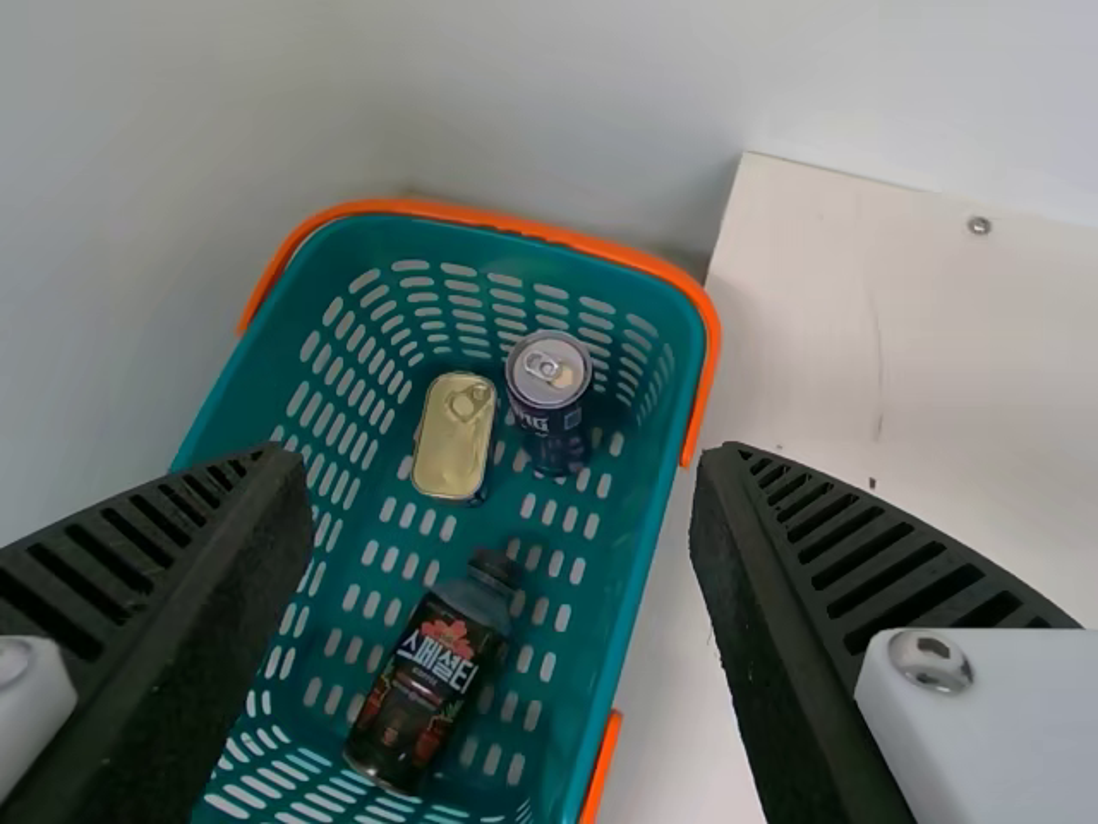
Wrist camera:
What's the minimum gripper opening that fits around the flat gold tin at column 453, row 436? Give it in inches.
about 2.3 in
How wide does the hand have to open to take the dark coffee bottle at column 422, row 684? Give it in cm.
about 6.3 cm
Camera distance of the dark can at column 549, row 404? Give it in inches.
about 16.3 in
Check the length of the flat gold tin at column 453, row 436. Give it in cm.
about 10.3 cm
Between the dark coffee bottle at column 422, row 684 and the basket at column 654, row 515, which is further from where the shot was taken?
the dark coffee bottle
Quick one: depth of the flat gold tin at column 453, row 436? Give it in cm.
about 51.8 cm
